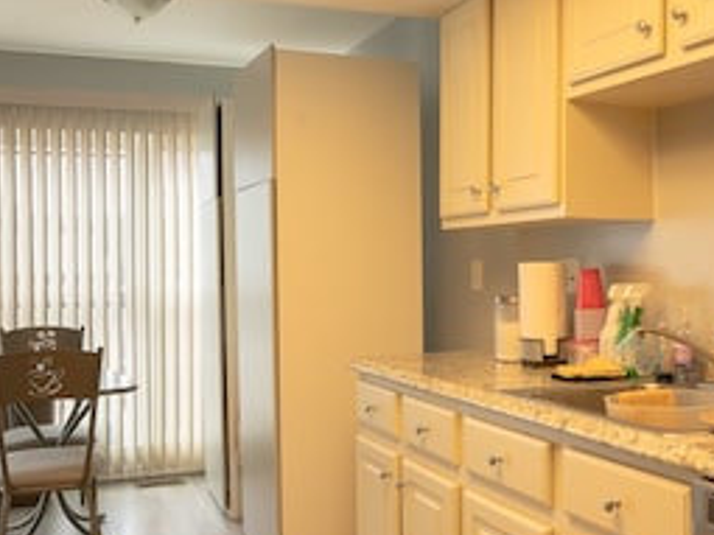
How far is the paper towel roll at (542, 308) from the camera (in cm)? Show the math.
Edge pixels: (542, 261), (545, 356)
Real size ≈ 30.2 cm
Size in pixels = √((545 − 542)² + (356 − 261)²) = 95 px
Focal length ≈ 840 px
Depth = focal length × real size ÷ size in pixels = 840 × 30.2 ÷ 95 = 267.0 cm
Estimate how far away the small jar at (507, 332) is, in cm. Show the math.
Edge pixels: (507, 294), (508, 363)
Real size ≈ 22.9 cm
Size in pixels = √((508 − 507)² + (363 − 294)²) = 69 px
Depth = focal length × real size ÷ size in pixels = 840 × 22.9 ÷ 69 = 278.8 cm
